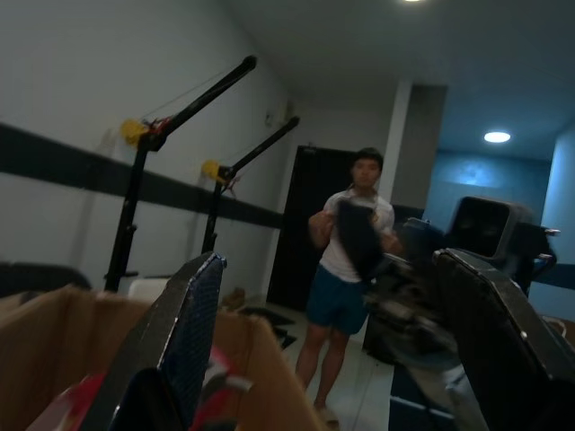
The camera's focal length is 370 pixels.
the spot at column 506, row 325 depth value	2.9in
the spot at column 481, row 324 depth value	3.2in
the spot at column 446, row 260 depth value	4.0in
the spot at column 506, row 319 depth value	2.9in
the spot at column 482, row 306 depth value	3.3in
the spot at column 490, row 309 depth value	3.1in
